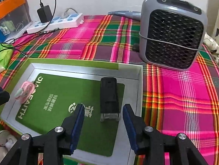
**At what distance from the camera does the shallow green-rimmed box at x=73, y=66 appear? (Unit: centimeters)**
Around 20.3 centimeters.

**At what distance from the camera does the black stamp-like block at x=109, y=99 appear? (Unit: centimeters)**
Around 15.1 centimeters.

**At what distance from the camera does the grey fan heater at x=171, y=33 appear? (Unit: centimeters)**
Around 14.2 centimeters.

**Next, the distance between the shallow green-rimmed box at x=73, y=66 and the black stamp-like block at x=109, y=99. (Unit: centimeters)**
Around 9.6 centimeters.

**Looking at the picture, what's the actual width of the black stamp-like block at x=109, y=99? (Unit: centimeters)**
Around 2.5 centimeters.

